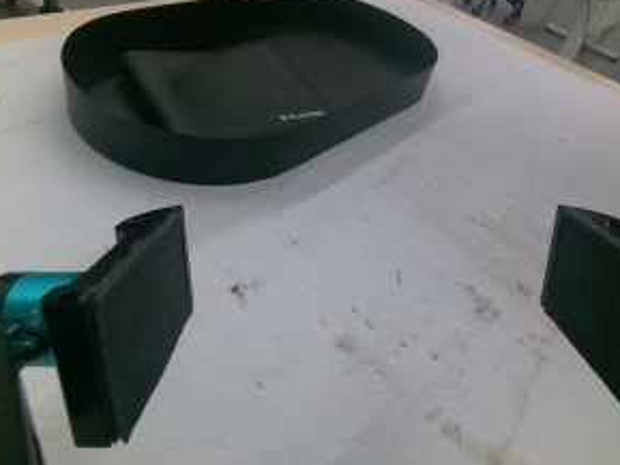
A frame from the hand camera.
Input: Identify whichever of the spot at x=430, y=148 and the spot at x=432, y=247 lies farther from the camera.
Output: spot at x=430, y=148
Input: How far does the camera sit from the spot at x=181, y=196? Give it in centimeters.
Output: 23.5
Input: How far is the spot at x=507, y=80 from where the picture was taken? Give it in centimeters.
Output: 44.9
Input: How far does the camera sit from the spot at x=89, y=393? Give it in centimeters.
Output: 7.0
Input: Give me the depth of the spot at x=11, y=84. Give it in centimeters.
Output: 27.4
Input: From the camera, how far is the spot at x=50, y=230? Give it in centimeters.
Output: 20.3
